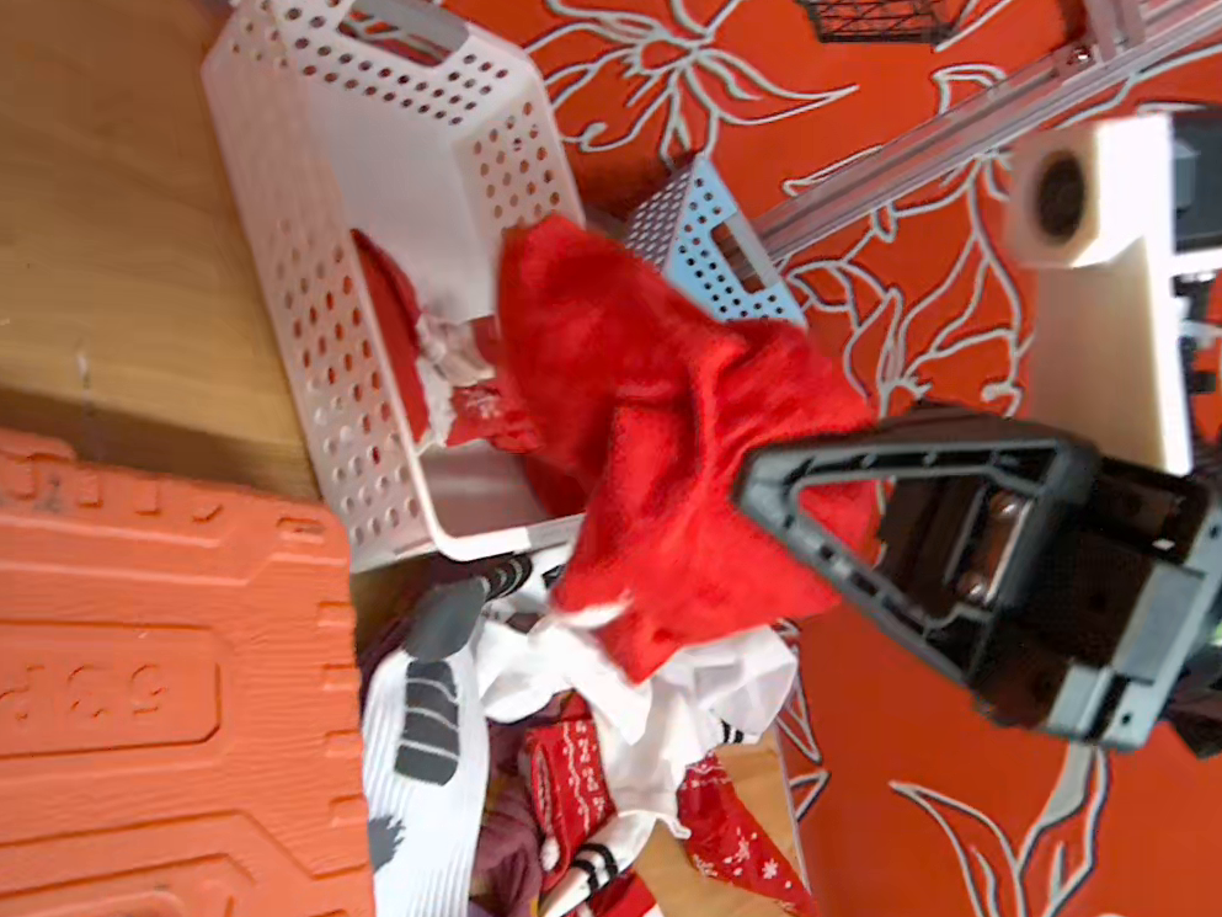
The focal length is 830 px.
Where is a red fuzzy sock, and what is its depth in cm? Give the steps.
Location: (651, 419)
Endpoints: (545, 463), (846, 379)
Size in the image = √((846 − 545)² + (463 − 379)²) = 313 px
Actual size ≈ 8.3 cm
Depth = focal length × actual size ÷ size in the image = 830 × 8.3 ÷ 313 = 22.0 cm
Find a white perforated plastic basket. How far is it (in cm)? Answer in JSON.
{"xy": [281, 164], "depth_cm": 40.5}
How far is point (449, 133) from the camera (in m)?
0.572
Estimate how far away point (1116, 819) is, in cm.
66.6
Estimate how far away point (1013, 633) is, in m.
0.222
